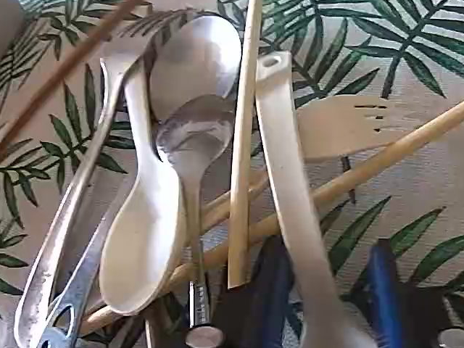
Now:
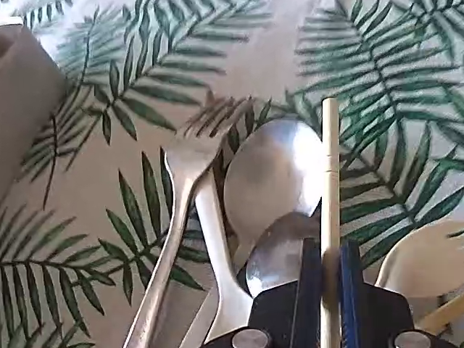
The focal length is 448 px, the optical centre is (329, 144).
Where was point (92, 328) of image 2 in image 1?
[26, 220]
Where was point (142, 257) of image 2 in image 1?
[75, 151]
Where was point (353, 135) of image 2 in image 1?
[274, 31]
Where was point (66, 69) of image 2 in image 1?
[27, 6]
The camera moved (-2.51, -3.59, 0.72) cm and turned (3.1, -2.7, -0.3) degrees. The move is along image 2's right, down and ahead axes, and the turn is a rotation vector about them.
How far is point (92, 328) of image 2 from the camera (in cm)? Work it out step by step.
Same point in image 1: (26, 220)
Lens distortion: too large to triangulate
Estimated depth ≈ 15.7 cm
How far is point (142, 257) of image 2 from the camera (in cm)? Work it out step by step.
Same point in image 1: (75, 151)
Lens distortion: too large to triangulate
Estimated depth ≈ 17.4 cm
